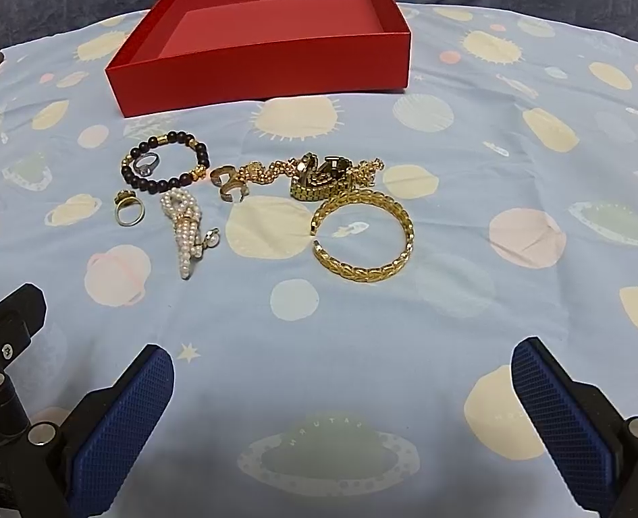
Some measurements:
Relative to the camera, the spot at (192, 517) sits at a depth of 14.7 centimeters.
The segment joining the spot at (400, 119) and the spot at (461, 253) has a length of 12.5 centimeters.
Looking through the camera, the spot at (461, 253) is about 22.0 centimeters away.
In the comparison between the spot at (400, 119) and the spot at (503, 490), the closer to the camera is the spot at (503, 490).
